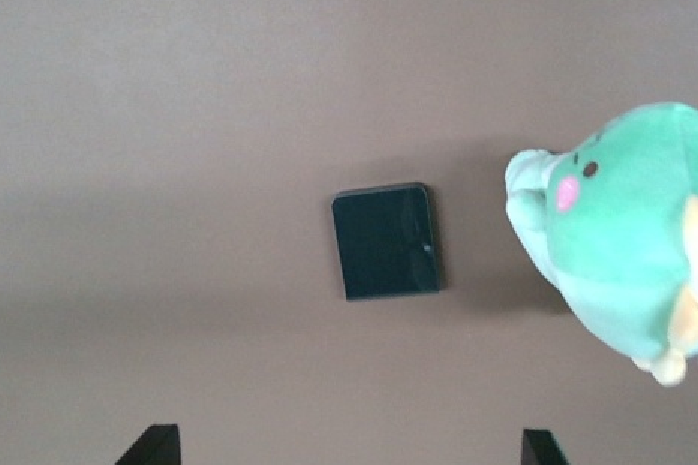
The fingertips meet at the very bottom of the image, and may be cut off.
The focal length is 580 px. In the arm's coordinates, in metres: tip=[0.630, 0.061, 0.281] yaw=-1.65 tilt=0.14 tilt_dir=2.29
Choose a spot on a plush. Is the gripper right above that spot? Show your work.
Plush: pixel (649, 222)
Where the gripper would land: (413, 232)
Offset right in the image ≈ 0.112 m
Offset up in the image ≈ 0.042 m
Image right, in the arm's axes = (cos(yaw), sin(yaw)) = (cos(-1.65), sin(-1.65)) = (-0.079, -0.997)
Image up, in the arm's axes = (-sin(yaw), cos(yaw)) = (0.997, -0.079)
Move = offset right · image right + offset up · image up = 0.112 · (-0.079, -0.997) + 0.042 · (0.997, -0.079) = (0.033, -0.115) m
New position = tip + move = (0.630, 0.061) + (0.033, -0.115) = (0.663, -0.054) m
Length of the move = √(0.033² + (-0.115)²) = 0.120 m
Lined up (within 0.02 m)? 0.120 ≥ 0.02, so no
